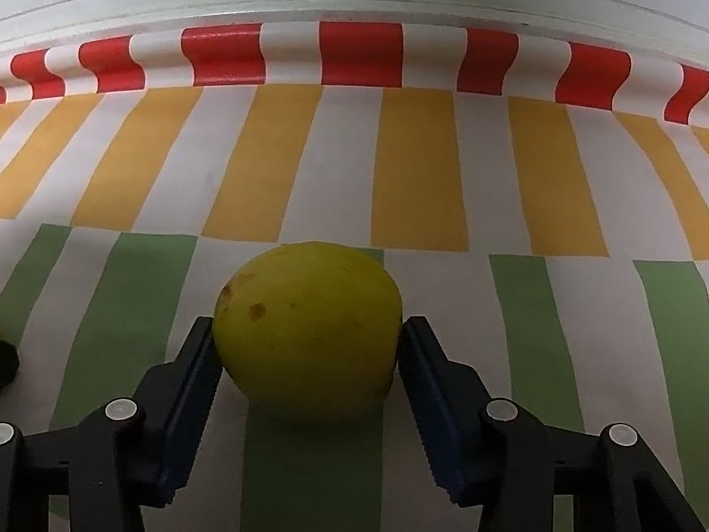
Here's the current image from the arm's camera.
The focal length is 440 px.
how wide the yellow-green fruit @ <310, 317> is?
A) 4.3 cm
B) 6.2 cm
A)

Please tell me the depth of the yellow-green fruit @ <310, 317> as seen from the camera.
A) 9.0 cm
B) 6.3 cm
A)

